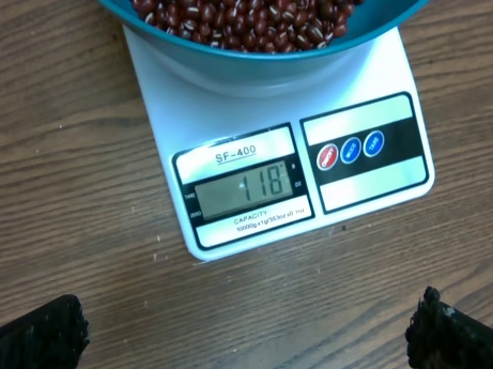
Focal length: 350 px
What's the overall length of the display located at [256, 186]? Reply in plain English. around 5.2 cm
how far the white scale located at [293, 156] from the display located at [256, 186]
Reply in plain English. Straight line: 2.7 cm.
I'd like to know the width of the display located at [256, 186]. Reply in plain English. Approximately 2.0 cm.
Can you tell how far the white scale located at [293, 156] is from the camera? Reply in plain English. It's 19.6 cm away.
